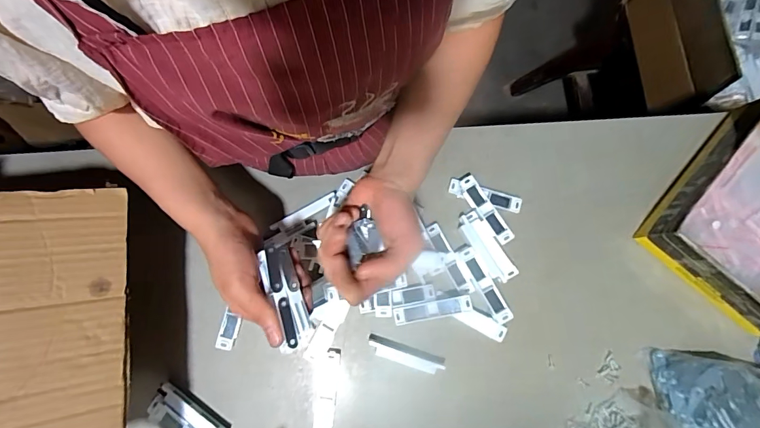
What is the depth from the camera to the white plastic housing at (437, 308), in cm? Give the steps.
Edge pixels: (393, 317), (471, 302)
True size parallel to the image plane ~ 9.8 cm
Apparent size = sqrt((471 - 393)**2 + (317 - 302)**2) = 79 px
Focal length ~ 410 px
Depth = focal length * true size / apparent size = 410 * 9.8 / 79 = 50.9 cm
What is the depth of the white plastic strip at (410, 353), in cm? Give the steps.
Edge pixels: (368, 341), (445, 368)
True size parallel to the image plane ~ 10.0 cm
Apparent size = sqrt((445 - 368)**2 + (368 - 341)**2) = 82 px
Depth = focal length * true size / apparent size = 410 * 10.0 / 82 = 50.0 cm
